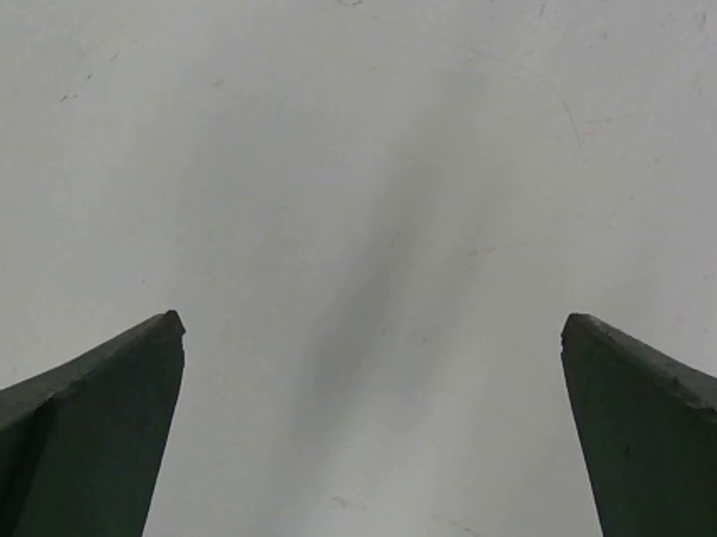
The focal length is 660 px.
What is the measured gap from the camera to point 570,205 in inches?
12.96

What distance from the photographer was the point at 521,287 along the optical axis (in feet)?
1.061

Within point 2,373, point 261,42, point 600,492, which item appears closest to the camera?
point 600,492

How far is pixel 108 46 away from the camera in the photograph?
13.06 inches

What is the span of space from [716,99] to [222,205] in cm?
26.3

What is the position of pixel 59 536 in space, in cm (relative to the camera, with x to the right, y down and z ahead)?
(-4.2, 3.8, 9.5)

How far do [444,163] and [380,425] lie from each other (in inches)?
5.21

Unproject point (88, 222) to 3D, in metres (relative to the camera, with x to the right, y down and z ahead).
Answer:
(-0.131, -0.023, 0.321)

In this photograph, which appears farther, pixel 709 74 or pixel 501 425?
pixel 709 74

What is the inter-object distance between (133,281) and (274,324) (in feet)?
0.233

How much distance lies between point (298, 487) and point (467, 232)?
147 millimetres

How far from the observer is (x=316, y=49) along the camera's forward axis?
33.5 centimetres

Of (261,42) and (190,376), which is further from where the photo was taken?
(261,42)

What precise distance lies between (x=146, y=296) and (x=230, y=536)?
11.9 centimetres

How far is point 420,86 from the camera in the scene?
0.334 meters

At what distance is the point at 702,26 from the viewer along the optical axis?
34.3 cm

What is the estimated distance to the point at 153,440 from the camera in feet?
0.436

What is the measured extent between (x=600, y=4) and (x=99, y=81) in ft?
0.865

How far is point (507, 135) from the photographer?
33.3 cm

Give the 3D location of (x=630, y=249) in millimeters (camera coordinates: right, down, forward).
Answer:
(138, -10, 327)

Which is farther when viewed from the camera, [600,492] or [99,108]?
[99,108]

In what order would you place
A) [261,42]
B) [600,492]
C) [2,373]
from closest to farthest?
1. [600,492]
2. [2,373]
3. [261,42]

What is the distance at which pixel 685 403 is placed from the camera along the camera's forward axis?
0.091 meters
